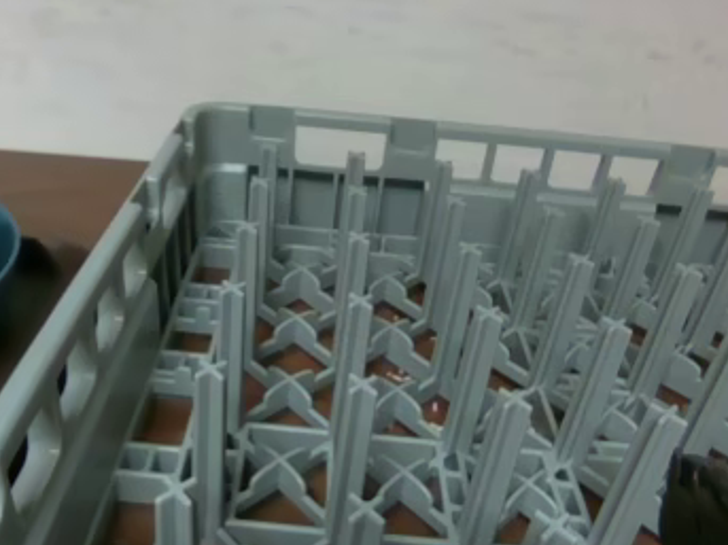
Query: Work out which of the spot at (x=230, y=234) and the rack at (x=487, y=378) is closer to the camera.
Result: rack at (x=487, y=378)
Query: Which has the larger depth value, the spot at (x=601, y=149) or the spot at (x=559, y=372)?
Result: spot at (x=601, y=149)
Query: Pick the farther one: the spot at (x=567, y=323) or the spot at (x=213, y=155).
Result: spot at (x=213, y=155)
